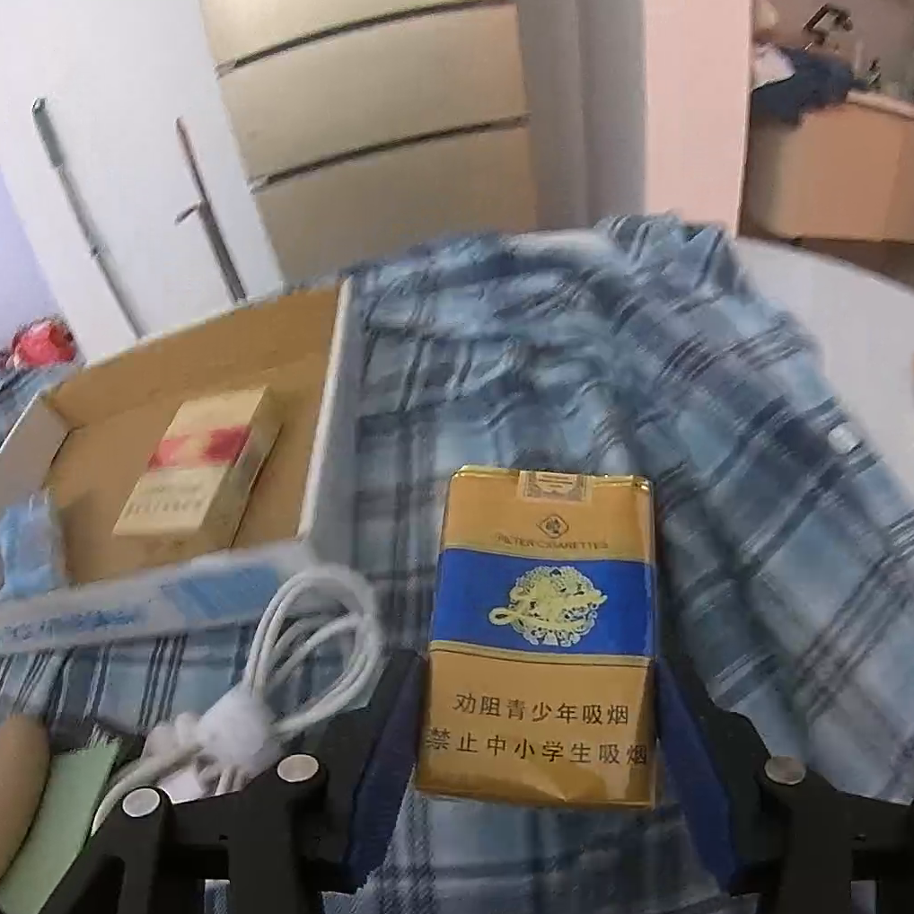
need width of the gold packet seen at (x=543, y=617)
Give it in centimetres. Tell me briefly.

5.0 cm

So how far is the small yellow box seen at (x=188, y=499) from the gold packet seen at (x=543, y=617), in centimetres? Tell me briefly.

~16.2 cm

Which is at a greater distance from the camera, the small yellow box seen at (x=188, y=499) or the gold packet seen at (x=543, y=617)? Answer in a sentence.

The small yellow box sits farther back.

